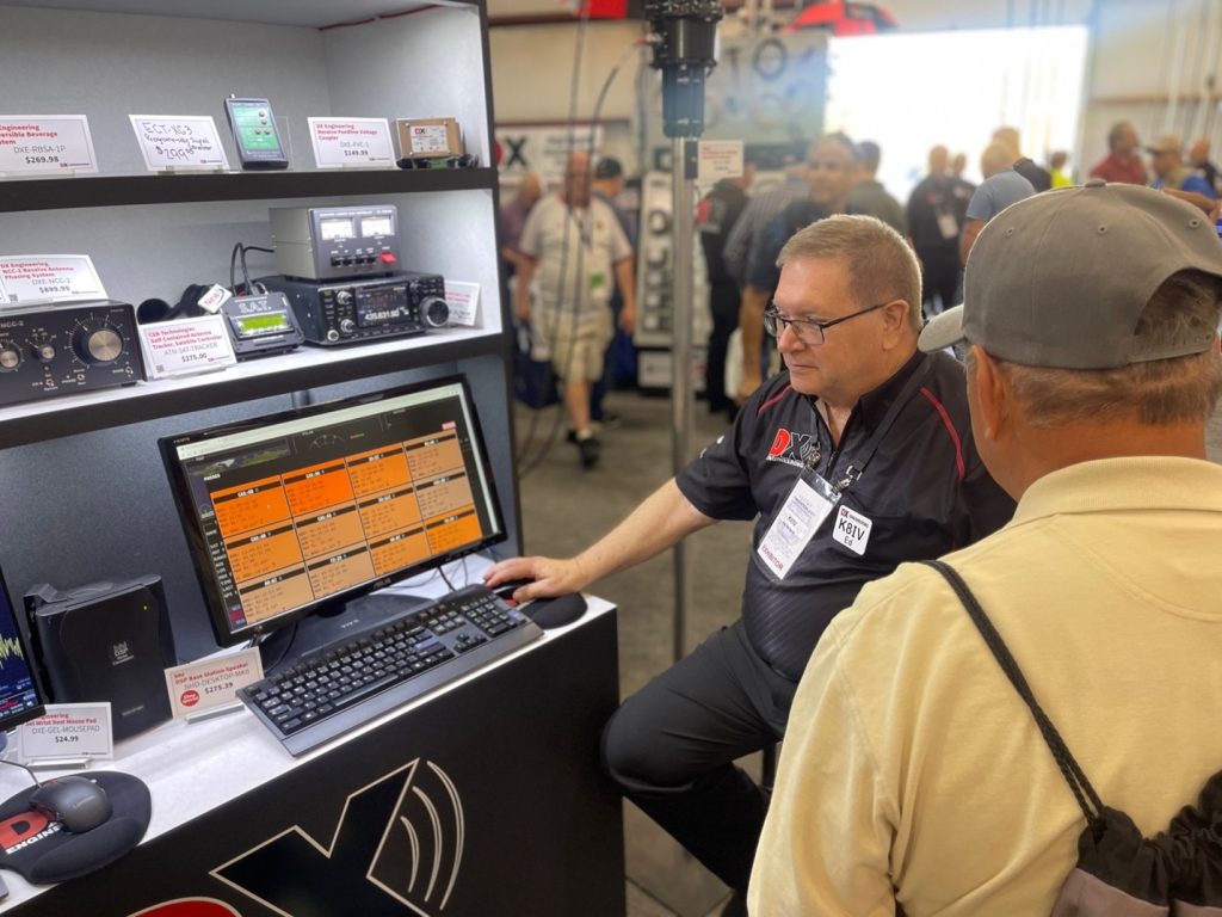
**Question:** Estimate how far from the lens the eyeglasses @ column 808, row 324 is.
**Answer:** about 161 cm

**Question:** Estimate how far from the lens the computer monitor @ column 329, row 502 is.
**Answer:** about 164 cm

**Question:** Estimate how far from the lens the black keyboard is.
**Answer:** about 155 cm

**Question:** Estimate how far from the lens the surface at column 235, row 644 is.
**Answer:** about 156 cm

**Question:** Estimate how far from the lens the surface at column 1081, row 518 is.
**Answer:** about 97 cm

**Question:** Estimate how far from the lens the lanyard @ column 877, row 430 is.
**Answer:** about 160 cm

**Question:** depth of the surface at column 154, row 394
**Answer:** about 144 cm

**Question:** Find the distance between the surface at column 880, row 707 and the camera.
**Answer:** about 99 cm

